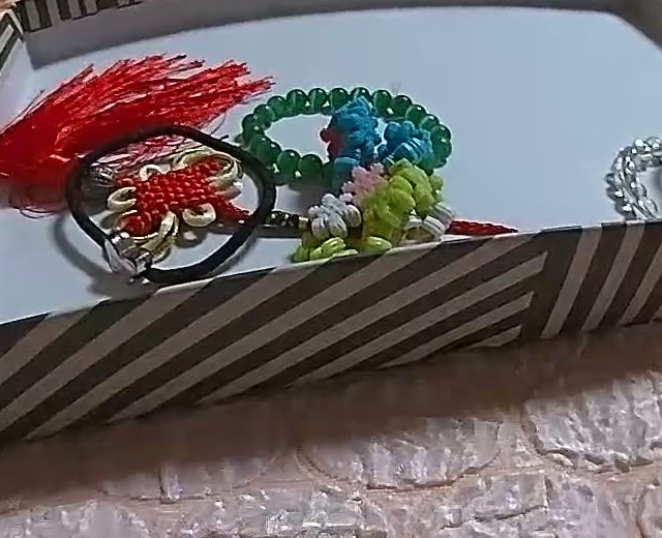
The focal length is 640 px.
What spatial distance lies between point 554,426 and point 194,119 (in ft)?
0.525

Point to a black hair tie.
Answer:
(163, 252)

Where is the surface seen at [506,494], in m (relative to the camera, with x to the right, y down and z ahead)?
(0.035, 0.044, 0.117)

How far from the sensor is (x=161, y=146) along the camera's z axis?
0.204 meters

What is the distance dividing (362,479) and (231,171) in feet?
0.343

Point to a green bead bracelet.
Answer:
(283,108)

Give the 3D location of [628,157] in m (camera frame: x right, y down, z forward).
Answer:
(0.099, -0.042, 0.199)

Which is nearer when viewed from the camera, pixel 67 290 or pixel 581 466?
pixel 581 466

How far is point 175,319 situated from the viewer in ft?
0.368

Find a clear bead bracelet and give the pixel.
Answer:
(650, 175)

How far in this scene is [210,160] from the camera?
19.5 cm

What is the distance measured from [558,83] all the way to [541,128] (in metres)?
0.042

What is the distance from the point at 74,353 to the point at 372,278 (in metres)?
0.057

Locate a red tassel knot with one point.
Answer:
[122,128]

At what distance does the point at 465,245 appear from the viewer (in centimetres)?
11.5

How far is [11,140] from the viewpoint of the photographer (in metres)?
0.205

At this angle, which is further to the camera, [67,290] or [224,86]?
[224,86]

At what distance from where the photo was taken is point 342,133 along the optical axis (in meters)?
0.171

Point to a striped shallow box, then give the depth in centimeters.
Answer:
(205, 346), 12.0 centimeters

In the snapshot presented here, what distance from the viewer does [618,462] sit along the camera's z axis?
121mm

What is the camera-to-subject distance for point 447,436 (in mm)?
128
